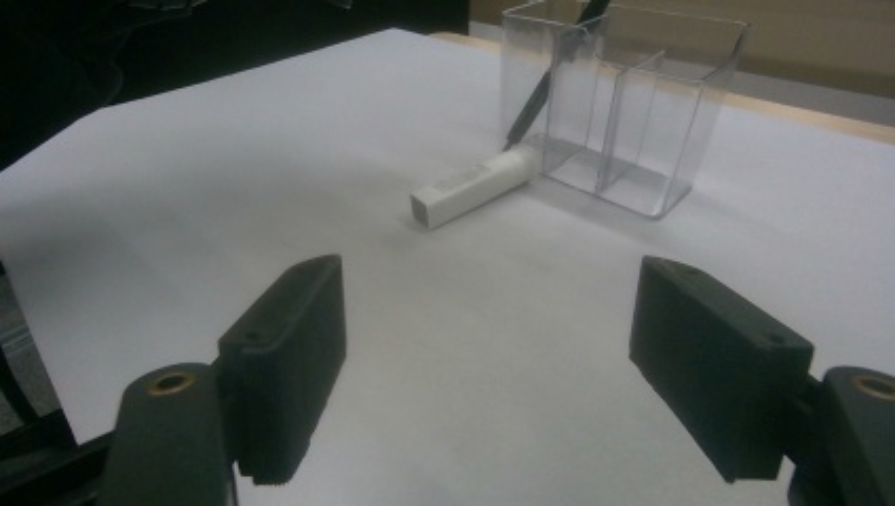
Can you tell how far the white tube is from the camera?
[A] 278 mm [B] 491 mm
[A] 278 mm
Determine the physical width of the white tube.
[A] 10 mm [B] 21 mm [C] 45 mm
[B] 21 mm
